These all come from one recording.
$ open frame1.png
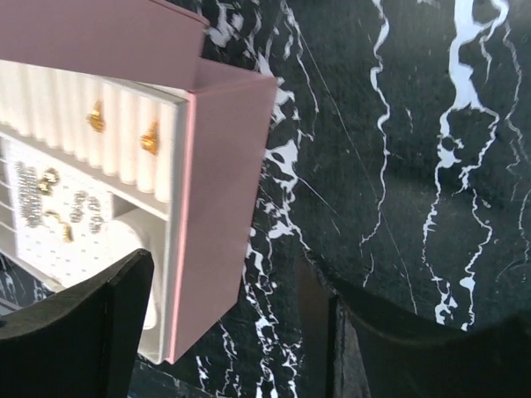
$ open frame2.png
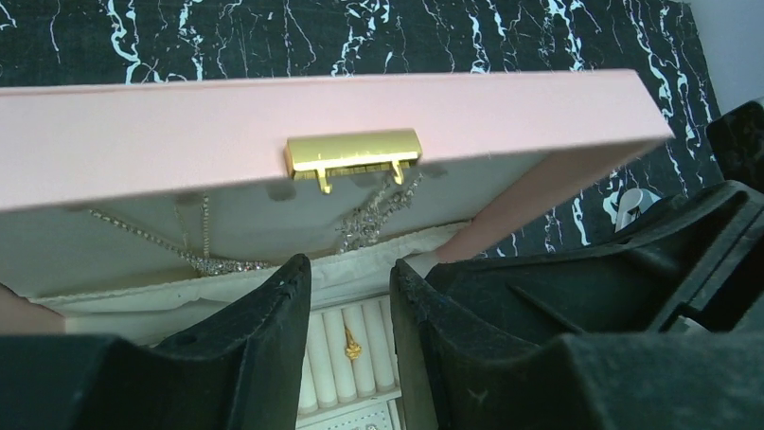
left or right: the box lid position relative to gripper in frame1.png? left
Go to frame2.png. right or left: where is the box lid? left
